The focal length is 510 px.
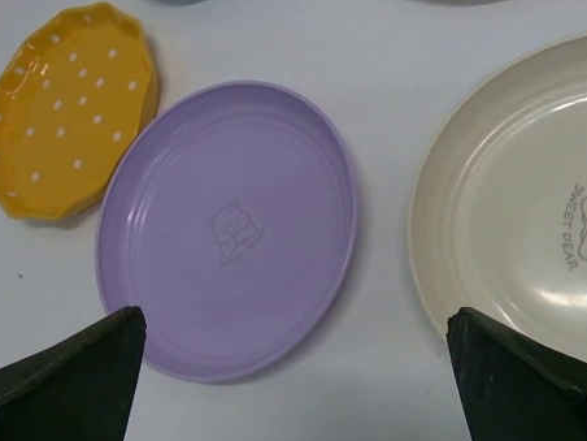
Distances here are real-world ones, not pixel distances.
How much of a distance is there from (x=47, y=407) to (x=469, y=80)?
0.288 meters

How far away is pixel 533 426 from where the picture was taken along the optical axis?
0.094 m

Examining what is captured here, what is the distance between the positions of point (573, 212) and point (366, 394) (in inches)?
5.79

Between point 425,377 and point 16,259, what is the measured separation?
0.358 m

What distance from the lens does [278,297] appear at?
317 mm

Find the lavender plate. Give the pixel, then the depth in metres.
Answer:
[231,232], 0.346 metres

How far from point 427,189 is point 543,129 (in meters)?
0.069

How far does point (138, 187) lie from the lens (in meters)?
0.379

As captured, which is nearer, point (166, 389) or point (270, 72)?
point (166, 389)

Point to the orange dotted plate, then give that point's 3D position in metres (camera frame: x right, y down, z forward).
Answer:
(68, 108), at (-0.196, -0.097, 0.452)

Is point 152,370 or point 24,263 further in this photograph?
point 24,263

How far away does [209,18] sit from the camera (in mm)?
416

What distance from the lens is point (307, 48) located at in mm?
366

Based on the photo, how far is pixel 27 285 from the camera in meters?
0.427

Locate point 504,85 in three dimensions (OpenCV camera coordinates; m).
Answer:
(0.114, -0.073, 0.275)

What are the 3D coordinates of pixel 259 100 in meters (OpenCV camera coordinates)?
(-0.023, -0.081, 0.350)

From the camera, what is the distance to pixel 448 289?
0.268 metres

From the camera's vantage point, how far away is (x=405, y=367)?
278 millimetres
